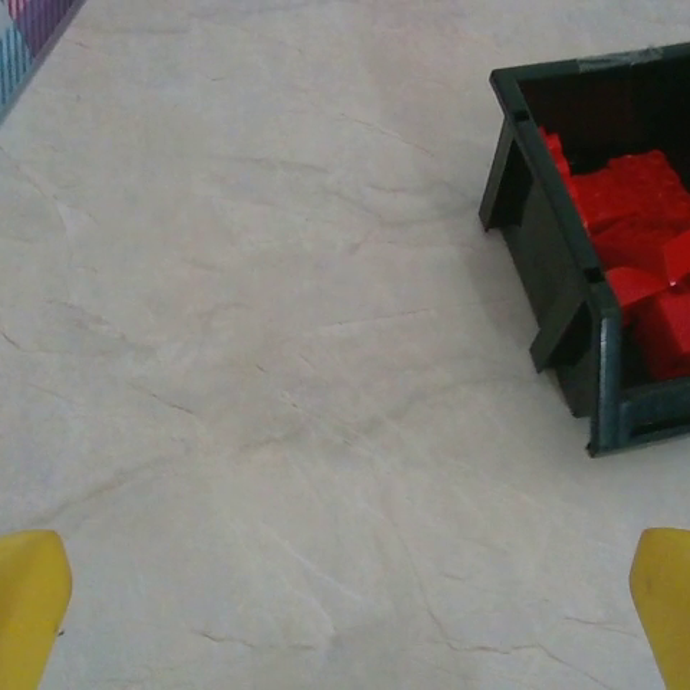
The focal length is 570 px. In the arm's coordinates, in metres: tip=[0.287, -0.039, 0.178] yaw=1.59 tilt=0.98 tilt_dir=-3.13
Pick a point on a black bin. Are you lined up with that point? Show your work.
Black bin: at (605, 374)
Where the gripper would land, going straight down: (347, 627)
Gap right in the image ~ 0.102 m
Gap up in the image ~ 0.083 m
Image right, in the arm's axes = (cos(yaw), sin(yaw)) = (cos(1.59), sin(1.59)) = (-0.019, 1.000)
Image up, in the arm's axes = (-sin(yaw), cos(yaw)) = (-1.000, -0.019)
Move = gap right * image right + gap up * image up = 0.102 * (-0.019, 1.000) + 0.083 * (-1.000, -0.019) = (-0.085, 0.100) m
Goal = tip + move = (0.287, -0.039) + (-0.085, 0.100) = (0.202, 0.061) m
Distance to move = sqrt((-0.085)**2 + 0.100**2) = 0.131 m
Lined up (within 0.02 m)? 0.131 >= 0.02, so no
